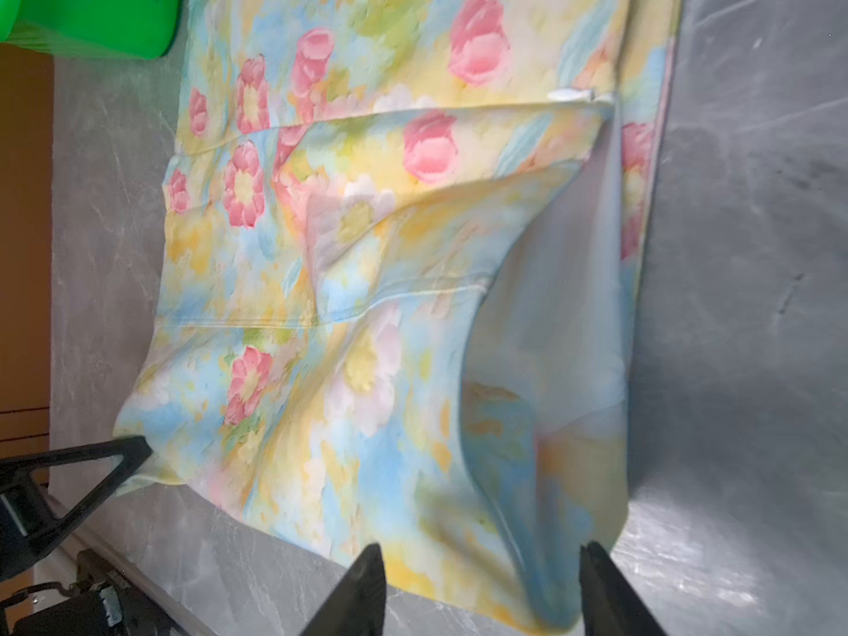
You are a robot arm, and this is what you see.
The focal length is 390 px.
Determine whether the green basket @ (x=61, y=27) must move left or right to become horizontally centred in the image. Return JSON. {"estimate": "right"}
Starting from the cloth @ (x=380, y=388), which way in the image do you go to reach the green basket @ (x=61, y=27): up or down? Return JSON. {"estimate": "up"}
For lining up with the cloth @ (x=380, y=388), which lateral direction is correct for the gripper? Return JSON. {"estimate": "left"}
